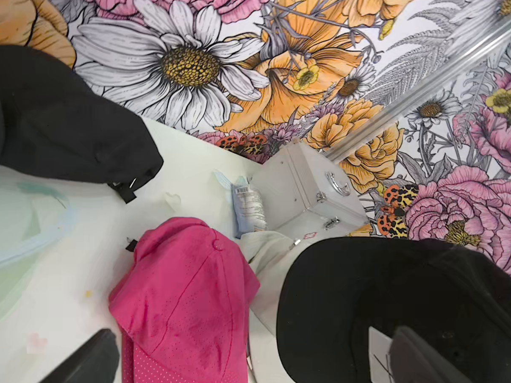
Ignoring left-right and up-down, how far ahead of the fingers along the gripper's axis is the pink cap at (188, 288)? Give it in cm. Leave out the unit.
19.7

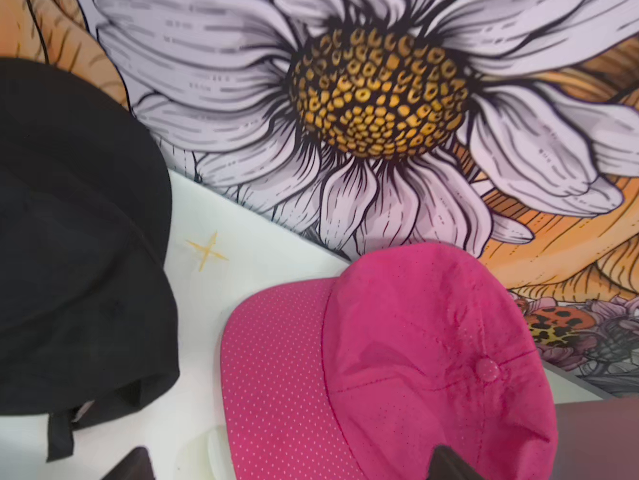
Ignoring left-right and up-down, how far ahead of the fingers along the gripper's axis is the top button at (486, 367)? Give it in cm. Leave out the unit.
11.1

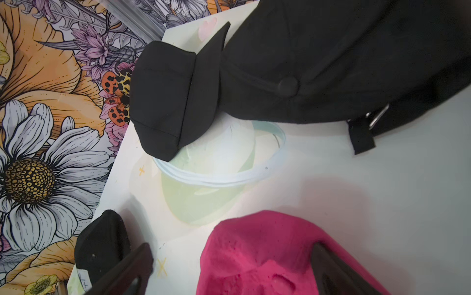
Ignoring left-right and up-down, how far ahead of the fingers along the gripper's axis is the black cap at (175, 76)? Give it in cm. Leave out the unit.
21.3

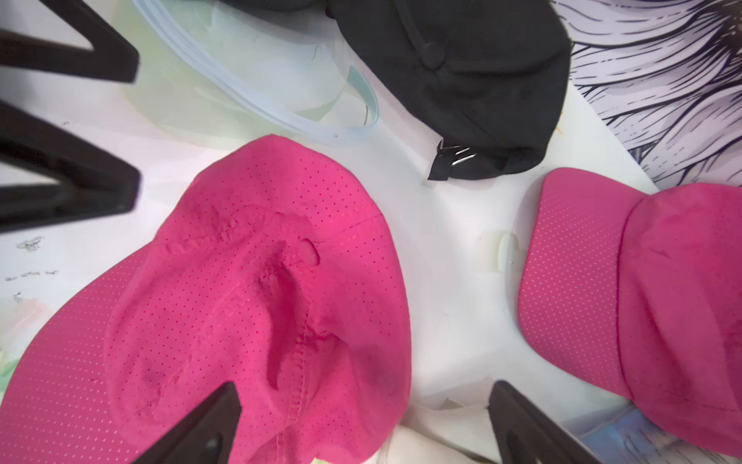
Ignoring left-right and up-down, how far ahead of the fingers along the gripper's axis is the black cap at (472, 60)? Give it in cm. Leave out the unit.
14.3

